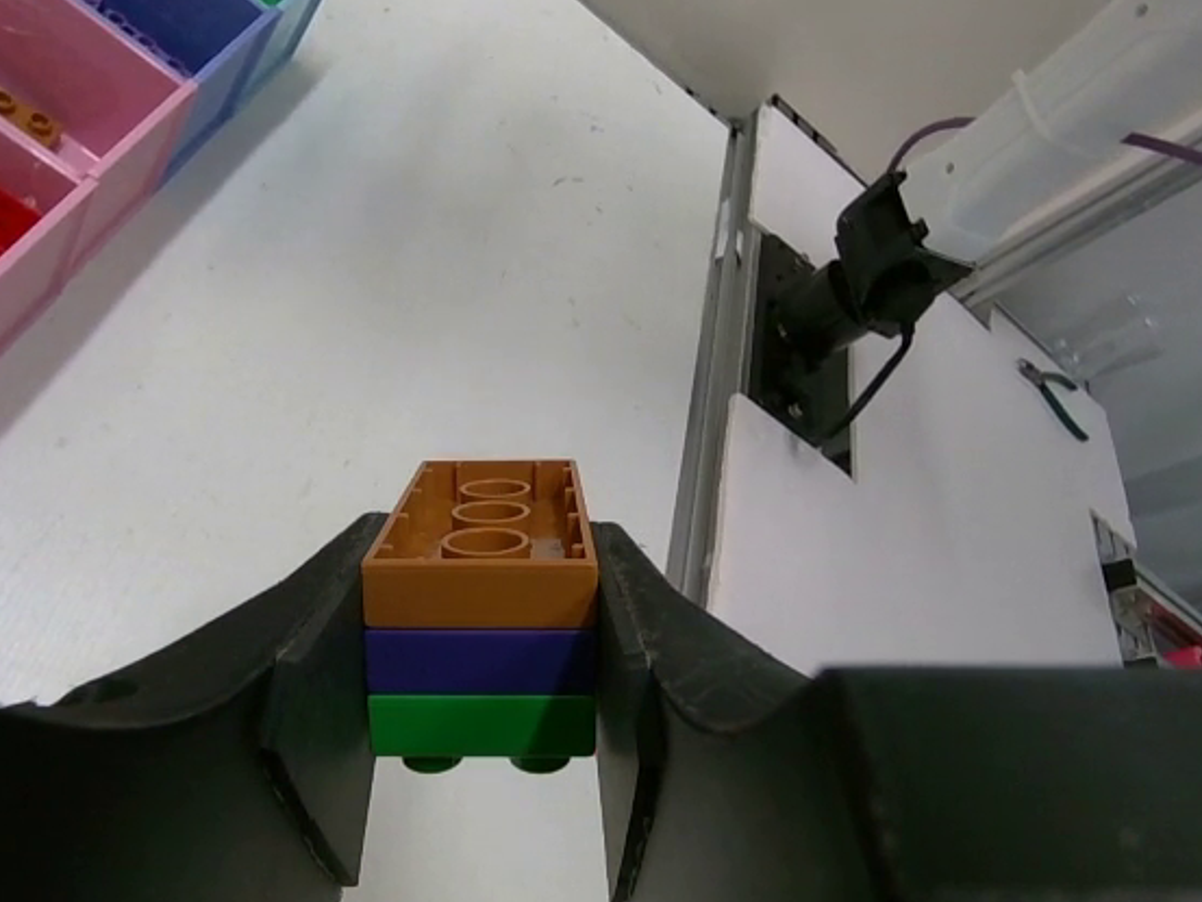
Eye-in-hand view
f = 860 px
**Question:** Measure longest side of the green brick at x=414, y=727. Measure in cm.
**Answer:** Probably 3.1 centimetres.

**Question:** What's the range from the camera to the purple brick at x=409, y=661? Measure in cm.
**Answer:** Roughly 11.6 centimetres.

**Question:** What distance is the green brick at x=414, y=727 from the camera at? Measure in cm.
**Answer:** Roughly 11.8 centimetres from the viewpoint.

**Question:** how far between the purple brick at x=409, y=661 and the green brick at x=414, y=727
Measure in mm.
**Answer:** Roughly 10 millimetres.

